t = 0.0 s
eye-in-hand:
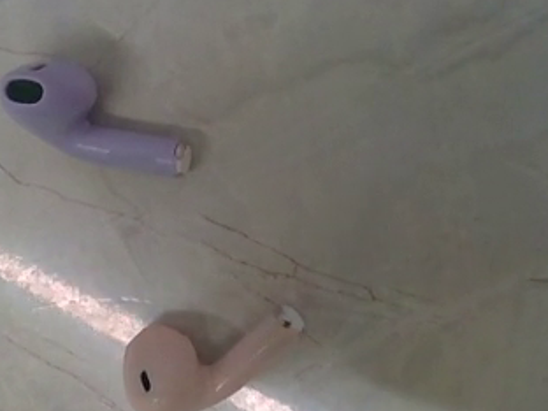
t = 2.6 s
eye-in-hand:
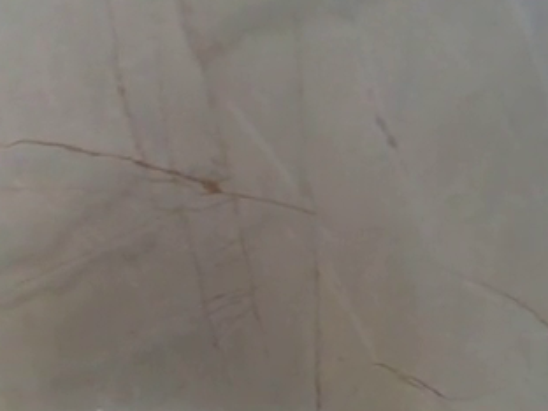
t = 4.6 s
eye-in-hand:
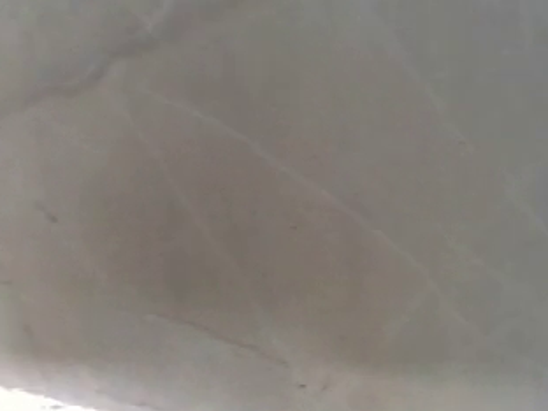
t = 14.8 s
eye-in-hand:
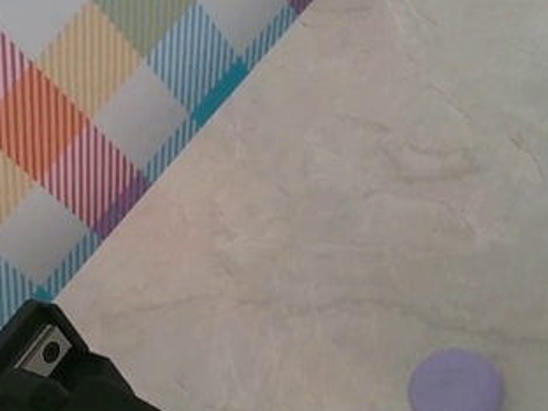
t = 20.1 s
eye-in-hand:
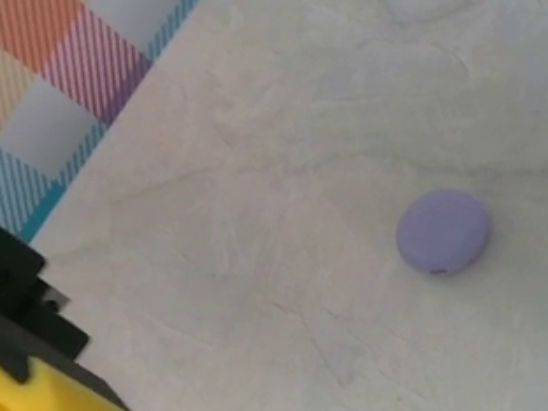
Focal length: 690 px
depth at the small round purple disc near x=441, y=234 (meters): 0.39
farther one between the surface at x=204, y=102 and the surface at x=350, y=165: surface at x=204, y=102
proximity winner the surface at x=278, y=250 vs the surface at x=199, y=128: surface at x=278, y=250
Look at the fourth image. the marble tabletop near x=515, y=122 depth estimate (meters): 0.52
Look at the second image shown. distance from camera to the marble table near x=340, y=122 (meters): 0.09
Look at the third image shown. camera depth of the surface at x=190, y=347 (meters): 0.11
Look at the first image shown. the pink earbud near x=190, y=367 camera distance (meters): 0.12
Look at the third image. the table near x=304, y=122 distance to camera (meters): 0.11
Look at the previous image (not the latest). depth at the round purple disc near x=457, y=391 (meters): 0.39
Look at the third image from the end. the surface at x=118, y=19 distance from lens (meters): 0.10
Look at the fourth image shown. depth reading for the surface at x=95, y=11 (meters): 0.70
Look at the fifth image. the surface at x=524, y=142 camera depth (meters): 0.42
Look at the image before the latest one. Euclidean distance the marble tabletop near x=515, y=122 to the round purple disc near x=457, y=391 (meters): 0.22
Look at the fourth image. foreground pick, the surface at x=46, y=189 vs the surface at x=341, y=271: surface at x=341, y=271
